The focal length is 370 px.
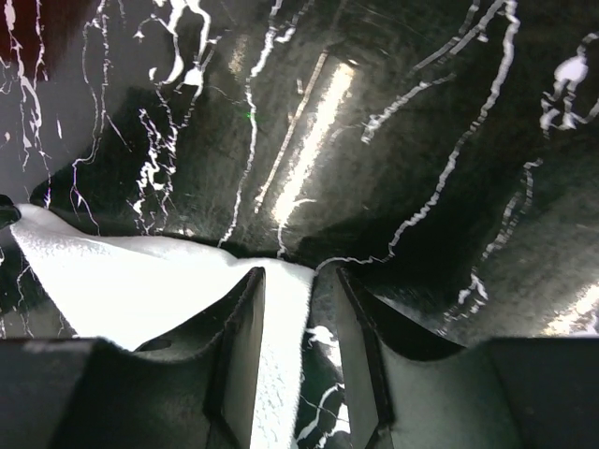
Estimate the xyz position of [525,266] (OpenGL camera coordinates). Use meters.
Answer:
(0.072, -0.012, -0.118)

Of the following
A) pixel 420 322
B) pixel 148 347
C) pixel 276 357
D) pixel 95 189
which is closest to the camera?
pixel 148 347

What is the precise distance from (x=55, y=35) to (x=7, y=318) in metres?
0.292

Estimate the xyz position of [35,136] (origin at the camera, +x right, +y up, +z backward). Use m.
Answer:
(-0.163, 0.056, -0.220)

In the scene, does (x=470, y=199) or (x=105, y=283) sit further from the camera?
(x=105, y=283)

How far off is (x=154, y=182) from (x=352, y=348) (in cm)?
13.5

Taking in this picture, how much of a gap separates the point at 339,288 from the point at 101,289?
0.530 feet

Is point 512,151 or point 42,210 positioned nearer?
point 512,151

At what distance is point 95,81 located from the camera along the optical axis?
0.591 feet

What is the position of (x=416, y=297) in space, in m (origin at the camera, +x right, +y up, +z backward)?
(0.043, -0.026, -0.139)

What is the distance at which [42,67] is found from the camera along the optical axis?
196 mm

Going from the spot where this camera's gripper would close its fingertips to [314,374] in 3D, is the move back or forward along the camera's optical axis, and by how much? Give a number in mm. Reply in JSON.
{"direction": "forward", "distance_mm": 30}

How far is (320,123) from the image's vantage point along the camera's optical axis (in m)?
0.134

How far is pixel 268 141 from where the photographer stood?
0.480 ft

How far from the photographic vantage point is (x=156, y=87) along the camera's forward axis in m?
0.163

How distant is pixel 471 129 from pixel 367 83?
3.6 cm

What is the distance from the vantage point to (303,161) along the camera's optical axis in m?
0.142

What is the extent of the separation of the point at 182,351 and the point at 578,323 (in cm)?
12.1

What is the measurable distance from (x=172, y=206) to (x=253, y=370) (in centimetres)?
10.2

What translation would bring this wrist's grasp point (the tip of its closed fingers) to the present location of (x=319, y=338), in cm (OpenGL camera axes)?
(0.9, -3.1, -2.0)

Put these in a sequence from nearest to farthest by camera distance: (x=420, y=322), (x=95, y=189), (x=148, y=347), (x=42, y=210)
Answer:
1. (x=148, y=347)
2. (x=420, y=322)
3. (x=95, y=189)
4. (x=42, y=210)

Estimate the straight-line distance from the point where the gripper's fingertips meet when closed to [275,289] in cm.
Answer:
2.1

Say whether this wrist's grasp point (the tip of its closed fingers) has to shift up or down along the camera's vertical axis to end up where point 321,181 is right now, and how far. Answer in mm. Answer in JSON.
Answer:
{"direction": "up", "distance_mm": 37}

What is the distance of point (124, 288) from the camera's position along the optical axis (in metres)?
0.212

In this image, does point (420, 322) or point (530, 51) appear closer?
point (530, 51)

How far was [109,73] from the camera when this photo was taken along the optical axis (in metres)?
0.174

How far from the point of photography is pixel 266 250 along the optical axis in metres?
0.166
